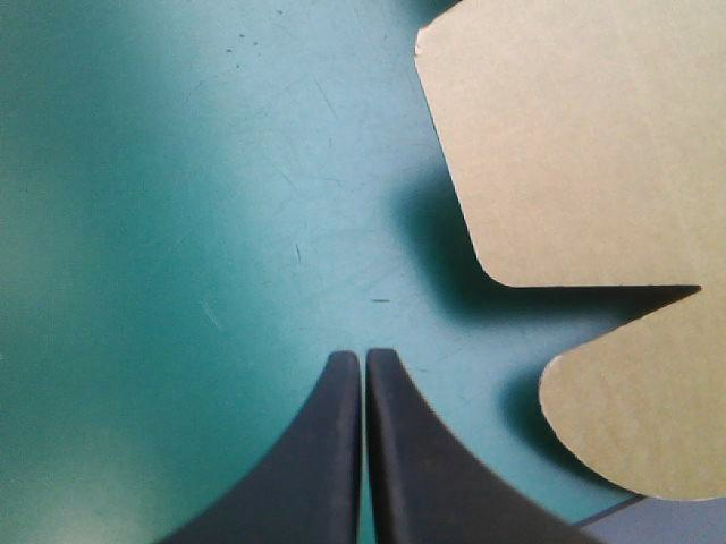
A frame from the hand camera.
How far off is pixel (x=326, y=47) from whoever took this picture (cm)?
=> about 34.5 cm
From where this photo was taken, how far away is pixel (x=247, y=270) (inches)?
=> about 11.5 in
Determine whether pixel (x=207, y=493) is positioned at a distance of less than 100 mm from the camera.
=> no
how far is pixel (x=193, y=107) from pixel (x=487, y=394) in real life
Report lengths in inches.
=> about 8.9 in
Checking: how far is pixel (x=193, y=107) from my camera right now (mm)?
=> about 327 mm
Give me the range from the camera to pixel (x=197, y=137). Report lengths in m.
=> about 0.320 m
